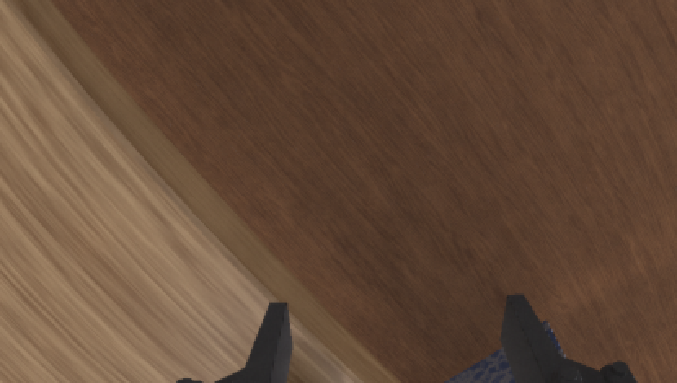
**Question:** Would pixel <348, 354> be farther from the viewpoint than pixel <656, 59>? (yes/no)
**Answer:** no

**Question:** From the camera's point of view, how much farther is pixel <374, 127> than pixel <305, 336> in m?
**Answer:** 0.920

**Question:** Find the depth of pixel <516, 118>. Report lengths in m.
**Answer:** 1.080

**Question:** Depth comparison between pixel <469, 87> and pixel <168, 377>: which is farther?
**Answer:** pixel <469, 87>

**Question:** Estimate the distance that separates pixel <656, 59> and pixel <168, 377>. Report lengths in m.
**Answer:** 1.246

